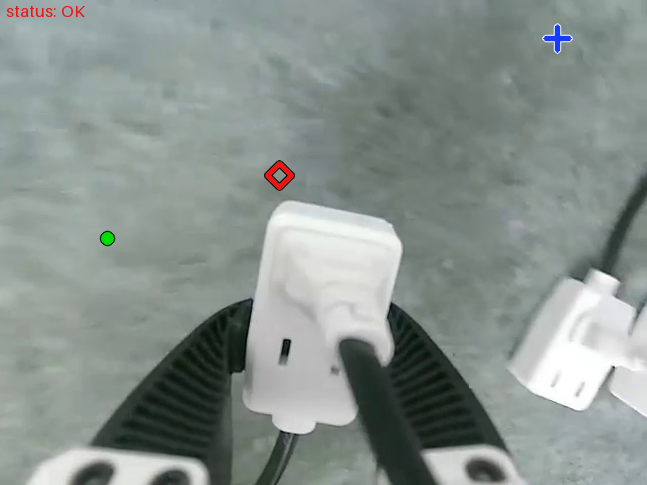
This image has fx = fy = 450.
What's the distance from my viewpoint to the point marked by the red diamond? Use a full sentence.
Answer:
The estimated depth of the point marked by the red diamond from the camera is 18.4 centimeters.
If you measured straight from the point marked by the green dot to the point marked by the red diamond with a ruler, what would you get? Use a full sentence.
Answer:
The estimated distance from the point marked by the red diamond to the point marked by the green dot is 7.4 centimeters.
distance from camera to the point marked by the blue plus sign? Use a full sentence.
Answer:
From where the picture was taken, the point marked by the blue plus sign is about 17.9 centimeters away.
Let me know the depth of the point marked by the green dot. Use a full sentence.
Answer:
From the lens, the point marked by the green dot is about 18.6 centimeters away.
